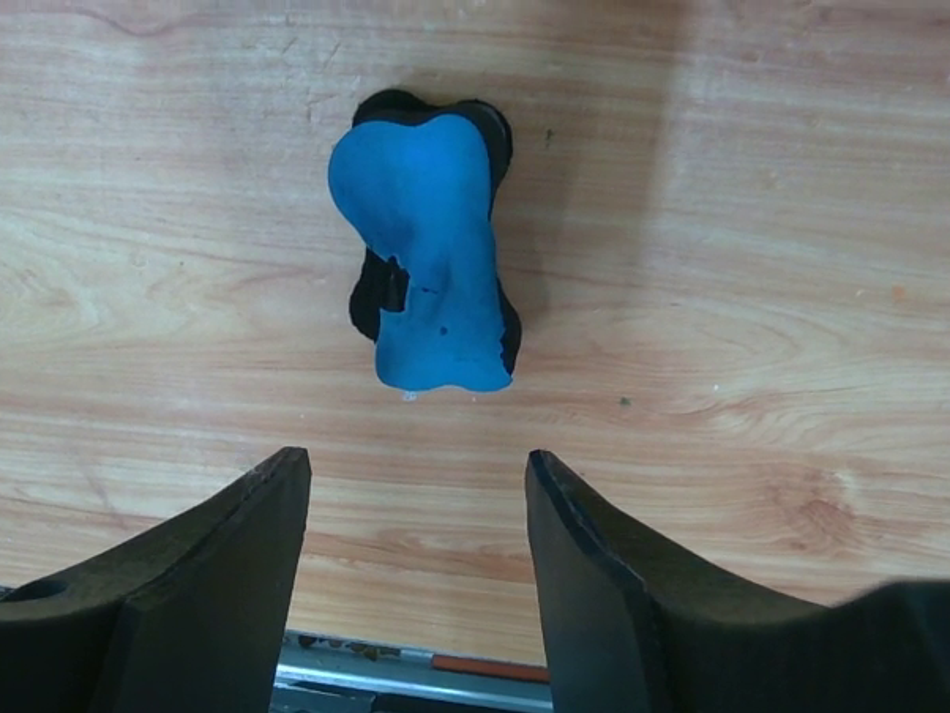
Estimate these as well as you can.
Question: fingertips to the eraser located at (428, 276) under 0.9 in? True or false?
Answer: False.

